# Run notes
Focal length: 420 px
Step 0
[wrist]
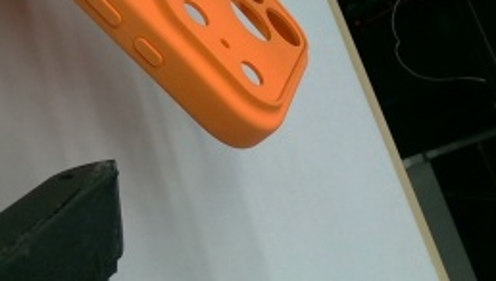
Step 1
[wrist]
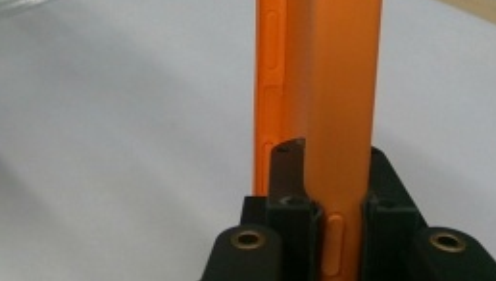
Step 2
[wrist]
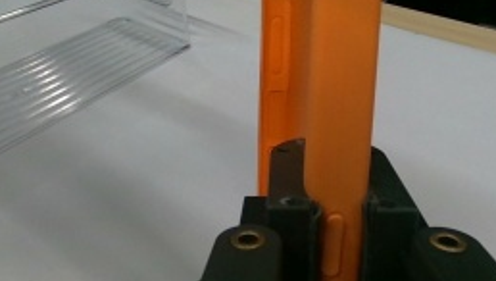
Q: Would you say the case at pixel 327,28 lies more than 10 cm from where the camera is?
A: no
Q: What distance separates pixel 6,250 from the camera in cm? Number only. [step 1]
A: 17.9
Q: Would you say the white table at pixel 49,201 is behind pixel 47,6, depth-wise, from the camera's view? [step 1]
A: no
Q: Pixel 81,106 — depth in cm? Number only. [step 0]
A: 16.2
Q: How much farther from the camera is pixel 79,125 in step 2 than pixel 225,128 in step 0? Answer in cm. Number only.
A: 17.9
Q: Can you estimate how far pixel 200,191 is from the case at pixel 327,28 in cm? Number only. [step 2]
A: 17.3
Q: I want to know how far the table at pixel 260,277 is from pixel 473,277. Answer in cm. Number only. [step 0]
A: 158.5
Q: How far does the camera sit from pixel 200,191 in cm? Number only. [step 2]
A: 22.9
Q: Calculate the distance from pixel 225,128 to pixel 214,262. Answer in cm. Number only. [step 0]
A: 9.5
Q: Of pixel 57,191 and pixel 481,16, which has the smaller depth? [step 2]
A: pixel 57,191
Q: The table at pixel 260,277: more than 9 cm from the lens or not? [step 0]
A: yes
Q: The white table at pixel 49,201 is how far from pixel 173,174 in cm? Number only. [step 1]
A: 5.6
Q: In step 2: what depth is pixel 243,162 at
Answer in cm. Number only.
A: 24.4
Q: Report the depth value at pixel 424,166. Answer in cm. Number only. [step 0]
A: 155.3
